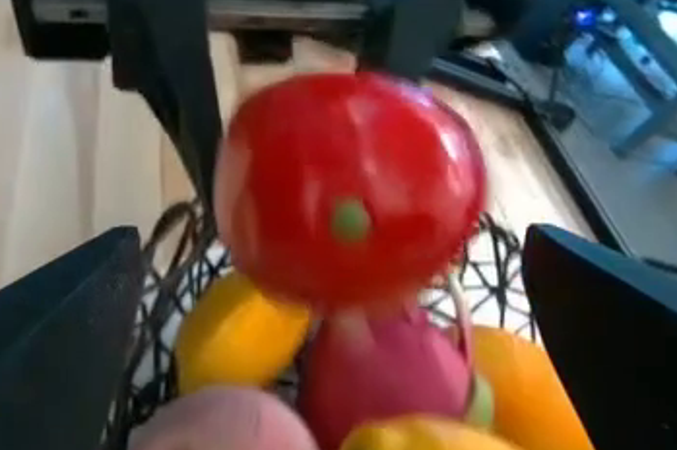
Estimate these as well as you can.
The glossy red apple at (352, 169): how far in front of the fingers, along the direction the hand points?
0.9in
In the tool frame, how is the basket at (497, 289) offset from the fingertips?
Right 5.9in / down 8.2in / forward 12.8in
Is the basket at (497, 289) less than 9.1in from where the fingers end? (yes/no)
No
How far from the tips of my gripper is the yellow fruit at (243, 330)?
6.5in
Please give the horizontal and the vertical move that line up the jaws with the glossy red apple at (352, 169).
Right 0.1in / up 0.3in
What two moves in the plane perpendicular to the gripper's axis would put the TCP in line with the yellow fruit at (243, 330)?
Left 1.2in / down 4.1in
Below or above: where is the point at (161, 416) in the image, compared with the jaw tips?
Below
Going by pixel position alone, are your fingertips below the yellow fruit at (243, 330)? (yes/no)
No
